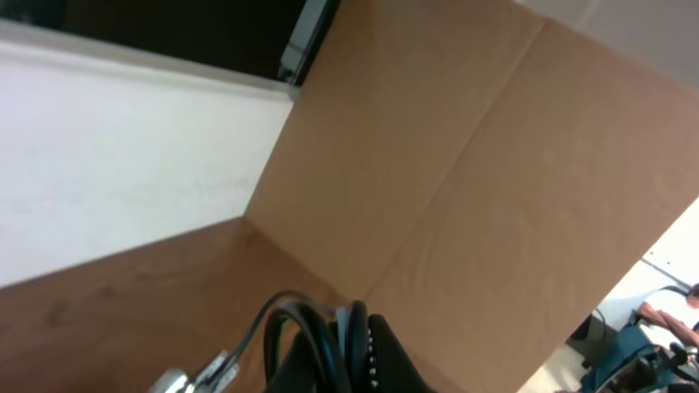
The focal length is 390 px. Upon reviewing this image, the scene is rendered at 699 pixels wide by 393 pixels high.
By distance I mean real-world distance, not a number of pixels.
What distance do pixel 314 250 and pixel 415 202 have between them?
30.4cm

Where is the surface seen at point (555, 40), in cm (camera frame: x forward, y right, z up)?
(74.0, 39.4, 30.0)

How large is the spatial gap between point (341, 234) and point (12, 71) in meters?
0.705

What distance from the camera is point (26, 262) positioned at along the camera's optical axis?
1.903ft

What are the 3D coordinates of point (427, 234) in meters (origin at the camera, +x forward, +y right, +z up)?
(0.900, 0.181, -0.089)

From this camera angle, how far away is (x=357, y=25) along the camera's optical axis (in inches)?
34.63

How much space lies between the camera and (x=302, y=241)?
103.3cm

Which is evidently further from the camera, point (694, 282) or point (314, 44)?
point (694, 282)

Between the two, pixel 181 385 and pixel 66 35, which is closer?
pixel 181 385

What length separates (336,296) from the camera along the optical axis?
100.7 centimetres

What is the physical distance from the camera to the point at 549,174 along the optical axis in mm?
783

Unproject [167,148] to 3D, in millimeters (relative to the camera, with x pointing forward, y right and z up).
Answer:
(694, -328, 86)

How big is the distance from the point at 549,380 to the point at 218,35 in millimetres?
3198

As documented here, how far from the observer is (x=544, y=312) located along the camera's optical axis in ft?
2.718

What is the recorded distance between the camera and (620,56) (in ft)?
2.322

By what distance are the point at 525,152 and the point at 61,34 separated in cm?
79.6

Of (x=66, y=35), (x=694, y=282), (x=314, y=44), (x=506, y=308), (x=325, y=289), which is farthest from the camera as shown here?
(x=694, y=282)

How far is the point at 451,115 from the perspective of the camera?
83.4cm

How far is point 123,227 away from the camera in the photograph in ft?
2.338

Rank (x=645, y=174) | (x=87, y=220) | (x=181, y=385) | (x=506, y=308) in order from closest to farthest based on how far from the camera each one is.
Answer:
(x=181, y=385) → (x=87, y=220) → (x=645, y=174) → (x=506, y=308)

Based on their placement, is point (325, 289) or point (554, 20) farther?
point (325, 289)

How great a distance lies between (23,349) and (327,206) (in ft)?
2.089

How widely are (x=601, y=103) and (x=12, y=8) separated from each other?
3.008 feet
